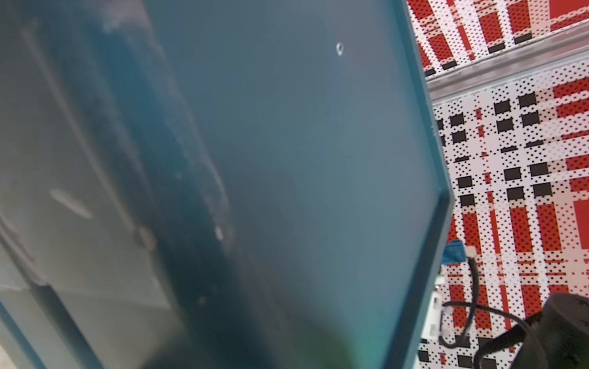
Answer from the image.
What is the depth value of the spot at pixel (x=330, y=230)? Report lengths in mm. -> 108 millimeters
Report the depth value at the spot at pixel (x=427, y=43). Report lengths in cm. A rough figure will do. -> 59 centimeters
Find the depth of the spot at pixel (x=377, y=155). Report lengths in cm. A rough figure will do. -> 15 centimeters
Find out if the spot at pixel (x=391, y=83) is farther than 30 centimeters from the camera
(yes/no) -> no
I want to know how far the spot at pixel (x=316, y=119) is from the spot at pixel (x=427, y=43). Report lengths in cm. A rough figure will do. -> 55 centimeters
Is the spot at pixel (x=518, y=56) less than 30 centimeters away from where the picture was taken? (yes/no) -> no
